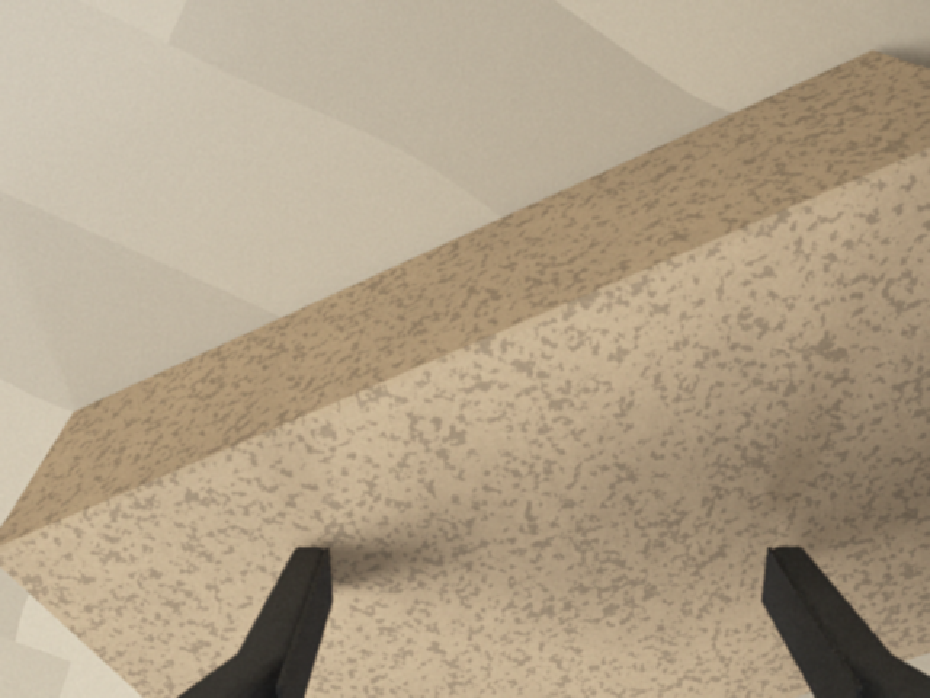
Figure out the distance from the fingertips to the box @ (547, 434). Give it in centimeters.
2.6 centimeters.
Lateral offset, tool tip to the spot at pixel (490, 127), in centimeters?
Left 1.0 centimeters.
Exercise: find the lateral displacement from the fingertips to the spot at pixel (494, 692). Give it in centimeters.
Left 0.8 centimeters.
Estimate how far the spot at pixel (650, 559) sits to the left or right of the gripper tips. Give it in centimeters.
Right 1.9 centimeters.
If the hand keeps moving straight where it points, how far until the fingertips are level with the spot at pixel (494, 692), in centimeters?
1.3 centimeters.
